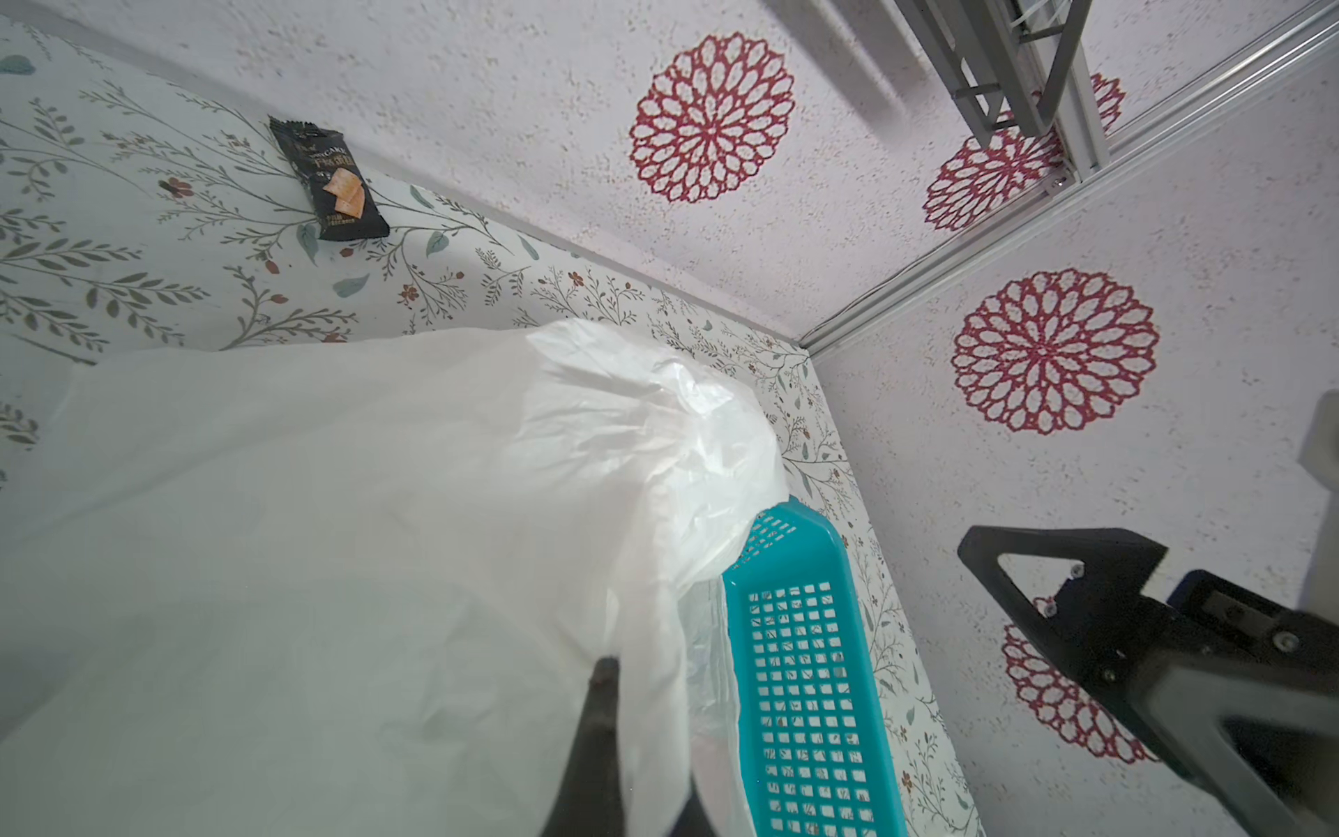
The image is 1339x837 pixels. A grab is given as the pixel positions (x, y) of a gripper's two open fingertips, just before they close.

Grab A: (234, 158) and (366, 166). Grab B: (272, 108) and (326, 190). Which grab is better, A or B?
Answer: A

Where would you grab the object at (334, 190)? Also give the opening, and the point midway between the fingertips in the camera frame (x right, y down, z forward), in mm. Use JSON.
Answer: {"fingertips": [[240, 166], [371, 183]], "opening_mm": 86, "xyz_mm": [-241, -169, 352]}

